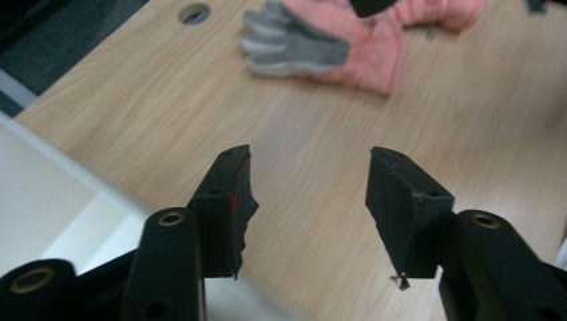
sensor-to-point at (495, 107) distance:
13.1 in.
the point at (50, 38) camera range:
51.6 in.
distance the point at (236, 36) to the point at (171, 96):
5.0 in.
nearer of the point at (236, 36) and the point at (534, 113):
The point at (534, 113).
